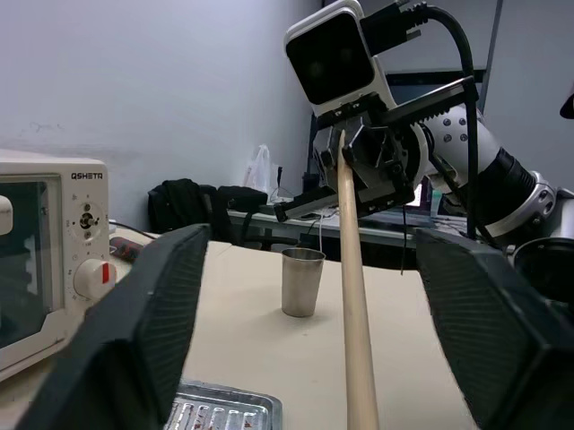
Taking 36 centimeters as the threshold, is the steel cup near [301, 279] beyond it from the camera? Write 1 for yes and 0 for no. 1
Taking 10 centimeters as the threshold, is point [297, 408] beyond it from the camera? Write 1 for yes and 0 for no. 1
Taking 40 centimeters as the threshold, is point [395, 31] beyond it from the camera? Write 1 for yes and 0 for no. 0
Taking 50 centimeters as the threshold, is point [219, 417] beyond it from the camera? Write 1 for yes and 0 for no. 0
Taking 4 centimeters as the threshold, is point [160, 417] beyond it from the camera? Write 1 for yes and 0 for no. 1
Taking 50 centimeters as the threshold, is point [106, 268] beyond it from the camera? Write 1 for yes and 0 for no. 0
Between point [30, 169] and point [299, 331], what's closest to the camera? point [30, 169]
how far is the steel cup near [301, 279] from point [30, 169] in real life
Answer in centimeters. 32.7
